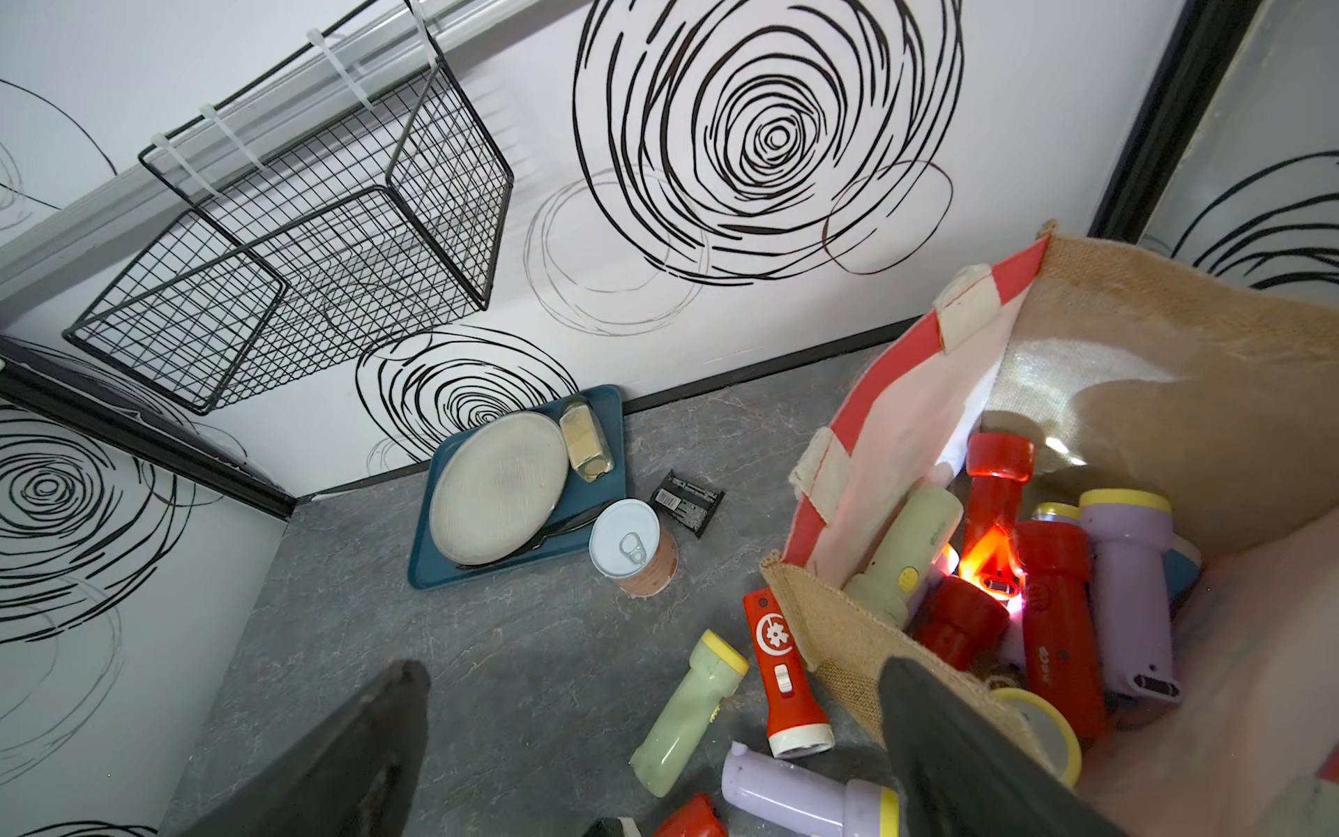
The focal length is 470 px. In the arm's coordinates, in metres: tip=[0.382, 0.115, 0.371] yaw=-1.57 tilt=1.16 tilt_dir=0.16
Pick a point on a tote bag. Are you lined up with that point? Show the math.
Tote bag: at (1158, 326)
Going straight down, the gripper lands at: (810, 778)
Gap right in the image ≈ 0.228 m
Gap up in the image ≈ 0.170 m
Image right, in the arm's axes = (cos(yaw), sin(yaw)) = (cos(-1.57), sin(-1.57)) = (0.001, -1.000)
Image up, in the arm's axes = (-sin(yaw), cos(yaw)) = (1.000, 0.001)
Move = gap right * image right + gap up * image up = 0.228 * (0.001, -1.000) + 0.170 * (1.000, 0.001) = (0.170, -0.228) m
Target = tip + move = (0.382, 0.115) + (0.170, -0.228) = (0.552, -0.113) m
Distance to move = sqrt(0.170^2 + (-0.228)^2) = 0.284 m
Lined up (within 0.02 m)? 0.284 >= 0.02, so no
